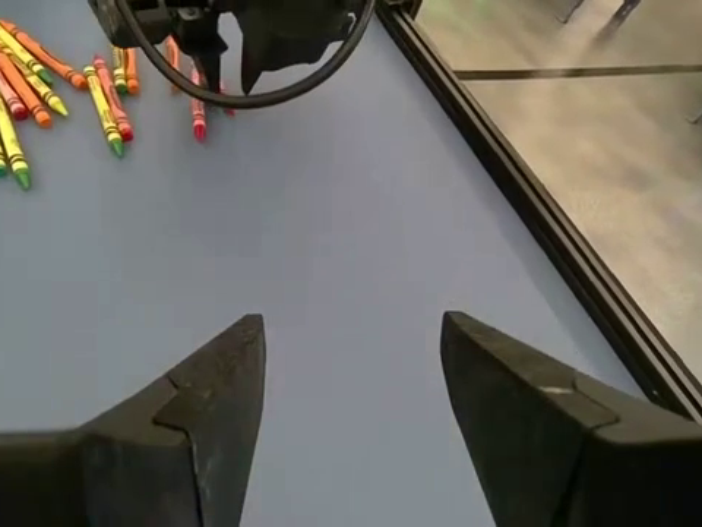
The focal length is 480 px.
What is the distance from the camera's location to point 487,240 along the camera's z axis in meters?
0.372

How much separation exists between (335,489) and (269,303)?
4.22 inches

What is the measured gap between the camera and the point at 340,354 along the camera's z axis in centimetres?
27.7

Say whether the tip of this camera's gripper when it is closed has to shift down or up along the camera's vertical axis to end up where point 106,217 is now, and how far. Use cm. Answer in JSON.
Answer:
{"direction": "up", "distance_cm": 4.6}

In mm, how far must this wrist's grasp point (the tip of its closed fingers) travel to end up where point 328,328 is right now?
177

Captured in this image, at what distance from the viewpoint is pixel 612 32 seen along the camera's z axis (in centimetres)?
306.0

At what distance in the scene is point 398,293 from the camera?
317mm

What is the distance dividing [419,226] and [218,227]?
147 mm

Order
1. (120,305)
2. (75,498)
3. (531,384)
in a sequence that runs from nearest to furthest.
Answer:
1. (75,498)
2. (531,384)
3. (120,305)

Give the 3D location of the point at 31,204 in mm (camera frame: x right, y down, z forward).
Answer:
(-190, -35, 264)

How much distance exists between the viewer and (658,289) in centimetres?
179.5

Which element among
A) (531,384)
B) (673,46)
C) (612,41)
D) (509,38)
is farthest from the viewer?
(673,46)

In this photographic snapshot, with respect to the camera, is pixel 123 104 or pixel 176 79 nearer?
pixel 176 79

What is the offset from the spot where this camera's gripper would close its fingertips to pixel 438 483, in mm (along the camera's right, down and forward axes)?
(45, 98, 145)

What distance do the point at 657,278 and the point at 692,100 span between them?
1.628 meters

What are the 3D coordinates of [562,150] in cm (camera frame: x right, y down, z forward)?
(90.4, -48.9, 212.9)

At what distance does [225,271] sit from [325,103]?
0.636 feet

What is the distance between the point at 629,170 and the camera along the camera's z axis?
86.76 inches

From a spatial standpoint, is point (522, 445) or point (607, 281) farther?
point (607, 281)

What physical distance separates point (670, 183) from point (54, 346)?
2.591 m

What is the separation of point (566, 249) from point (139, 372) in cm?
31.2

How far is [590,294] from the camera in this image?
1.187ft

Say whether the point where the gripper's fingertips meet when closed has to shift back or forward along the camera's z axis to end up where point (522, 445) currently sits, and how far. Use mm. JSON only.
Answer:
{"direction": "back", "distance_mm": 33}

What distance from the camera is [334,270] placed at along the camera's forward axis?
31.0cm

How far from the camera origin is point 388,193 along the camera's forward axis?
36.6 cm

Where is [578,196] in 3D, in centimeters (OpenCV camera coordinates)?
(89.3, -26.4, 196.2)

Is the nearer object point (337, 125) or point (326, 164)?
point (326, 164)
